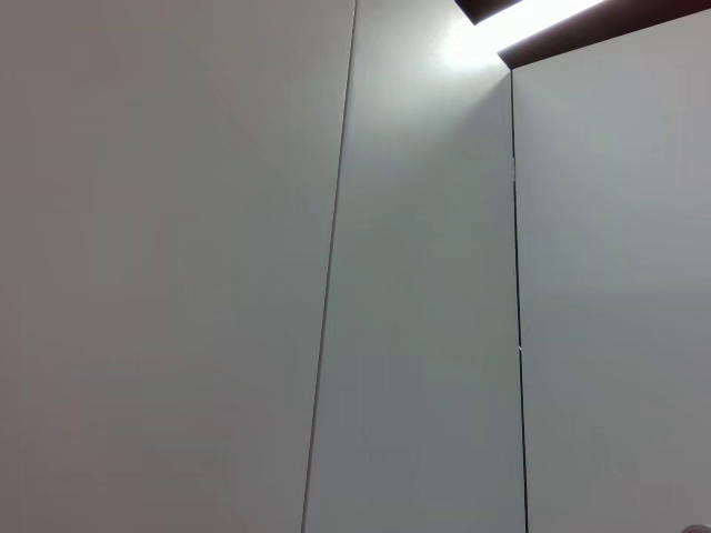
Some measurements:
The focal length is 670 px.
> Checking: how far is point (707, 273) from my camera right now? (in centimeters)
About 86.3 cm.
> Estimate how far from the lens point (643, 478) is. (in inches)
About 33.2 in.
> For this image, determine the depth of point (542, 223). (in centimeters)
About 104.2 cm.
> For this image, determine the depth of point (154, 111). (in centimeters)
About 49.9 cm.
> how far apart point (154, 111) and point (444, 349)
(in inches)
About 18.2 in.
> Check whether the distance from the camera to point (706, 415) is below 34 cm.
Nope.
